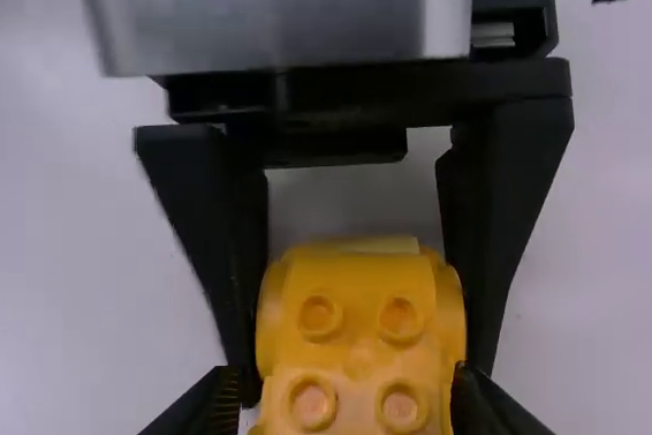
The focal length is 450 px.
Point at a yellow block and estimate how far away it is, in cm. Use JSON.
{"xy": [363, 327], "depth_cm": 8.9}
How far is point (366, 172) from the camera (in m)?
0.182
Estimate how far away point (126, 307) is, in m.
0.154
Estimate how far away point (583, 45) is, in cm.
22.2
